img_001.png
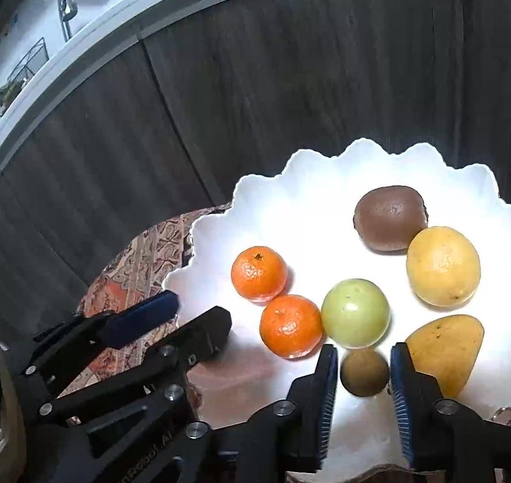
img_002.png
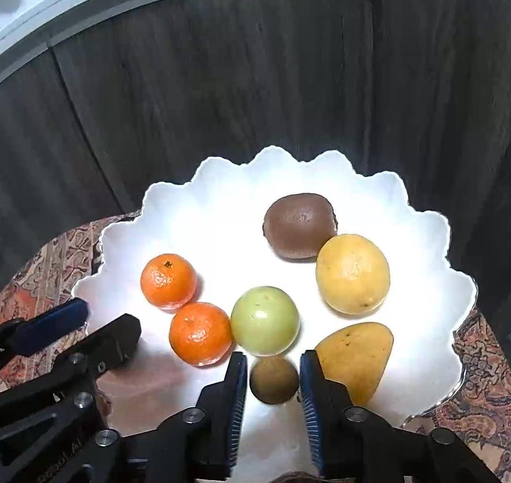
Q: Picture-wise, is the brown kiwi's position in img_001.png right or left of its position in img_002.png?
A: Right
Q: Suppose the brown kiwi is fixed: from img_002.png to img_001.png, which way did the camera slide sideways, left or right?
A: Left
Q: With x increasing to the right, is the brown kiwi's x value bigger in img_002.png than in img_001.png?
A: No
